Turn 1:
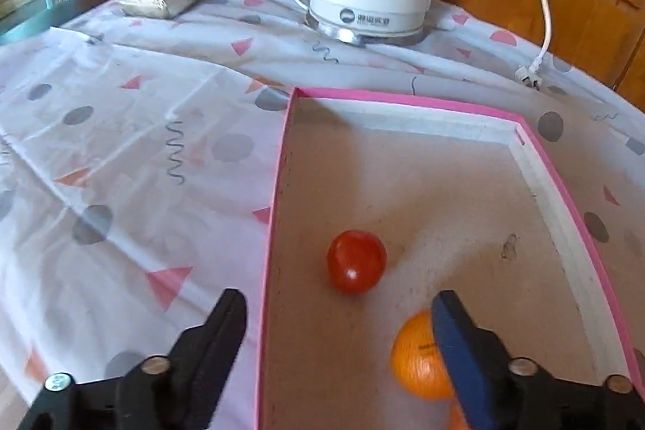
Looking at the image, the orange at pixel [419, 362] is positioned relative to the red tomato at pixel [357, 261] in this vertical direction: down.
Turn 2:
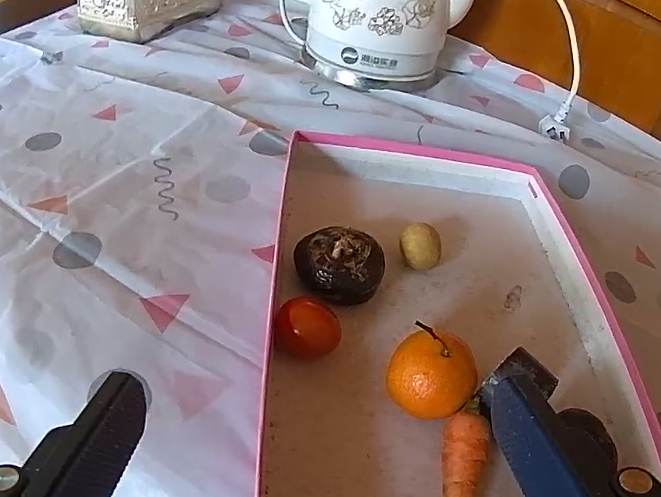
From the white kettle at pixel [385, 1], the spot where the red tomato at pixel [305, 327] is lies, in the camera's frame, 69 millimetres to the left, 264 millimetres down and 204 millimetres back.
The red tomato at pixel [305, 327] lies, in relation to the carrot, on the left side of it in the image.
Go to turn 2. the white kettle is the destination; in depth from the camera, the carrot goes farther
